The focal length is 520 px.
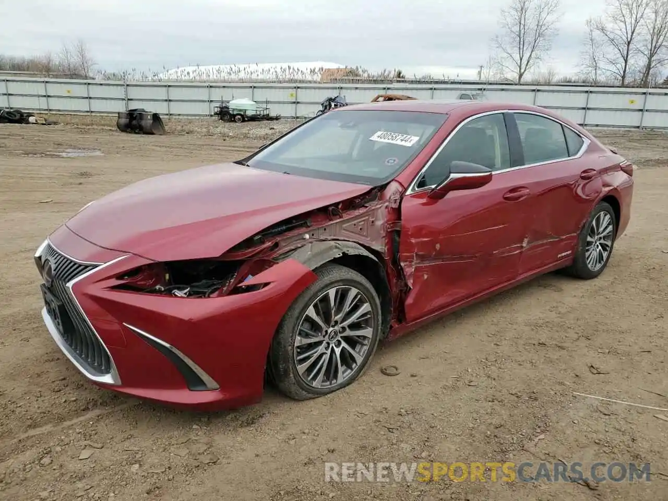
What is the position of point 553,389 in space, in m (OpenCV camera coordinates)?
(1.33, 0.84, 3.18)

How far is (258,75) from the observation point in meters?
47.8

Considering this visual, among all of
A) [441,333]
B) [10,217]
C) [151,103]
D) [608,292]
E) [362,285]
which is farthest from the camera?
[151,103]

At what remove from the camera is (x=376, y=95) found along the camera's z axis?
27859 millimetres

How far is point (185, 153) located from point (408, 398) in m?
14.8

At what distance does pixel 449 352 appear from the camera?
3.62 m

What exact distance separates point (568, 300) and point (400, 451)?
2.73 metres

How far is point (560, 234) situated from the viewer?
14.7 feet

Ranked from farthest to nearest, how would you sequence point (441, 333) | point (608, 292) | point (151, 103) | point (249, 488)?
point (151, 103)
point (608, 292)
point (441, 333)
point (249, 488)

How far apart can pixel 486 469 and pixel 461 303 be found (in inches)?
57.0

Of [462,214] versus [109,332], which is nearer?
[109,332]

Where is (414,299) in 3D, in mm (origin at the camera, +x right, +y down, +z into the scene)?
(516, 312, 3357)

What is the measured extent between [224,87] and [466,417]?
3001 centimetres

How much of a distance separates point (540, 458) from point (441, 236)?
142 centimetres

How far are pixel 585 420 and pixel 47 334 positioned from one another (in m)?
3.48

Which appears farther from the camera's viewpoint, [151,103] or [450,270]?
[151,103]

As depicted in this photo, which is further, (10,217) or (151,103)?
(151,103)

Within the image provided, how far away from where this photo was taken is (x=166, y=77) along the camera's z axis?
4878 centimetres

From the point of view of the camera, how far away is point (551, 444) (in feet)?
8.74

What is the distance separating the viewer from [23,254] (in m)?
5.44

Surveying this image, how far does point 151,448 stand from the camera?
2543mm

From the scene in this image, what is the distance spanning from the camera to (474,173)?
3297 millimetres

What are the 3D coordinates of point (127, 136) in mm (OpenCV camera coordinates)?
(-8252, -4538, 20969)
